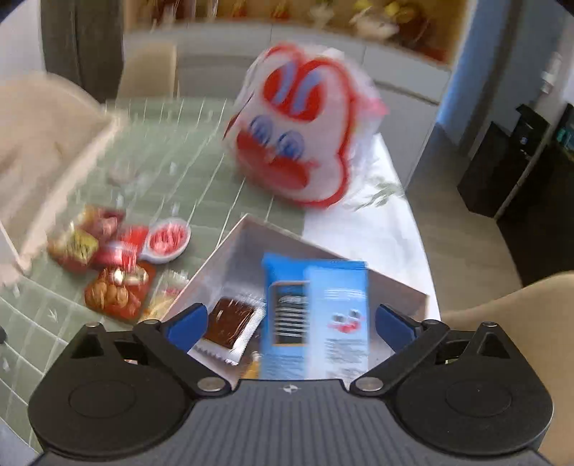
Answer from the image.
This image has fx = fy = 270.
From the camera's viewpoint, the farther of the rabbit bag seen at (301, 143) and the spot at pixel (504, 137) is the spot at pixel (504, 137).
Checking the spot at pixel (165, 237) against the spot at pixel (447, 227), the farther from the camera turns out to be the spot at pixel (447, 227).
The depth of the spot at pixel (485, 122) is 2004 mm.
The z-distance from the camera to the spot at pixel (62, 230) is 288 mm.
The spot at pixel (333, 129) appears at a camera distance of 281 mm.
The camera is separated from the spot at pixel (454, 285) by 1323 mm.
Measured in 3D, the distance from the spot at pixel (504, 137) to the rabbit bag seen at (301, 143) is 1986 mm.
